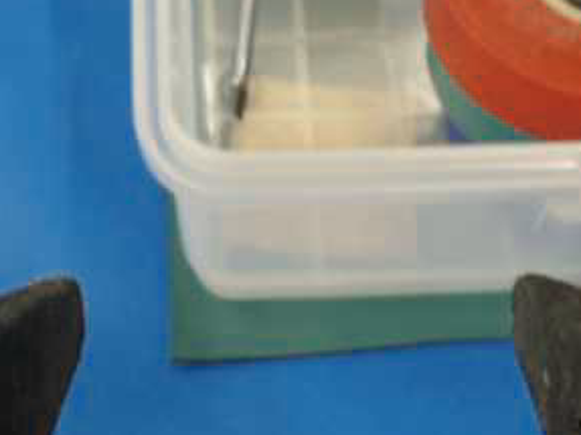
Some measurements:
Please estimate how far the point at 284,243 lies from the point at 284,381.
1: 2 centimeters
2: 6 centimeters
3: 11 centimeters
4: 4 centimeters
Answer: 4
Work out how far the point at 114,94 is from the camera's viewpoint.
1: 81 centimeters
2: 37 centimeters
3: 17 centimeters
Answer: 2
Is the point at 167,118 less than 59 centimeters away from where the picture was taken?
1: Yes
2: No
Answer: 1
Please tell me the depth of the point at 243,19 as seen from the camera.
1: 38 centimeters
2: 23 centimeters
Answer: 1
Any idea how far the point at 243,19 is from the point at 7,63?
1: 7 centimeters
2: 12 centimeters
Answer: 1
